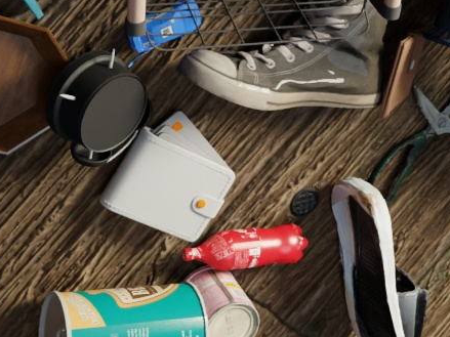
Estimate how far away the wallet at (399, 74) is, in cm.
100.5
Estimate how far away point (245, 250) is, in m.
0.997
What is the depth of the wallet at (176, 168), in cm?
94.9
